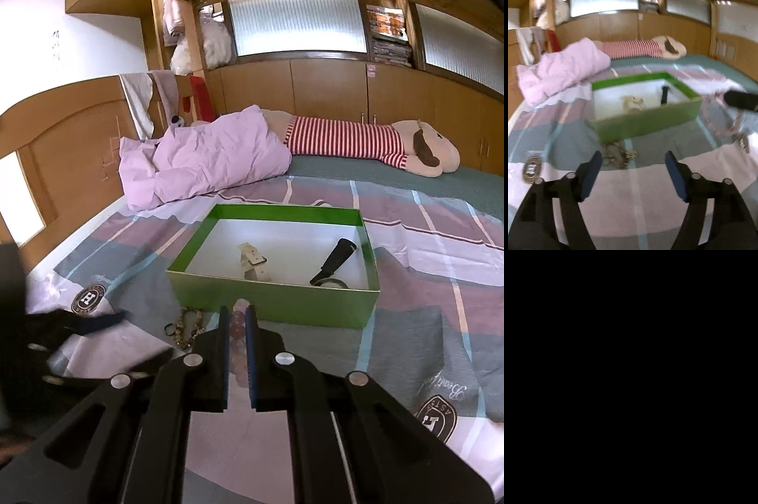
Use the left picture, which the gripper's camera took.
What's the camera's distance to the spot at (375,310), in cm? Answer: 30 centimeters
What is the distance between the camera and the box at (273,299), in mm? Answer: 285 millimeters
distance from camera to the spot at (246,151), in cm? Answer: 68 centimeters
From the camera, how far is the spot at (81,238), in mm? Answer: 563 millimeters
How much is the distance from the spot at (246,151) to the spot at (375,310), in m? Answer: 0.58 meters
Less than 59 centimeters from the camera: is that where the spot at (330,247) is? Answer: Yes
